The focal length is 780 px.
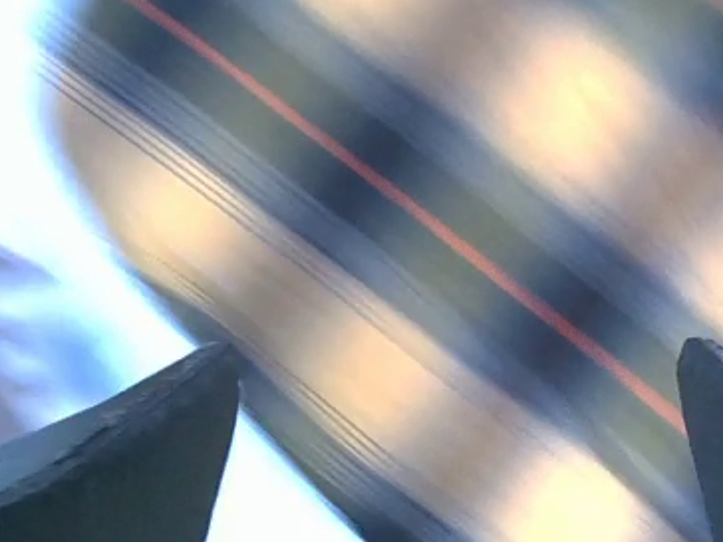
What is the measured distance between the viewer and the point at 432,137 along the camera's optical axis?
0.984 feet

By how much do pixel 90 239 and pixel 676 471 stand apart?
267 mm

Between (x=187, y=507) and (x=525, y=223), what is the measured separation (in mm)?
195

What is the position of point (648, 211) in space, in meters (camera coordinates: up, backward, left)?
(0.022, -0.276, -0.107)

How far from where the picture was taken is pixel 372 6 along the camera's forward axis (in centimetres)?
30.3

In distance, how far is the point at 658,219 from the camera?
275 millimetres

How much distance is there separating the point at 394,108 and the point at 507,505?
6.51 inches

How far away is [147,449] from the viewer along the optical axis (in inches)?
4.42

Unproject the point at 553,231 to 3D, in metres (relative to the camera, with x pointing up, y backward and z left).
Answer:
(0.015, -0.287, -0.074)

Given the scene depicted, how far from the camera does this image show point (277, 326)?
32.7 centimetres

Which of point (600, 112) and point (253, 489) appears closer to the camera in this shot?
point (600, 112)

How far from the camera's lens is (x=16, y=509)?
0.081 m

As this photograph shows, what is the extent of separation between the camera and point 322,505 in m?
0.334

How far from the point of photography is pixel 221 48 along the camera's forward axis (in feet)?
1.067

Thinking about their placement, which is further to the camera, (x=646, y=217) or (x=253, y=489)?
(x=253, y=489)

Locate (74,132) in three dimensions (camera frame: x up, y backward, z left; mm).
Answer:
(60, -351, 122)

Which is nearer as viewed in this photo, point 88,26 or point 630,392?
point 630,392

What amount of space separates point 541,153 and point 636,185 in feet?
0.124

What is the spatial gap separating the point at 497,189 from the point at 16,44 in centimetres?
22.3

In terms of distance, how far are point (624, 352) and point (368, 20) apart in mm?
163

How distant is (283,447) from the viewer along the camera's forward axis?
0.333 m
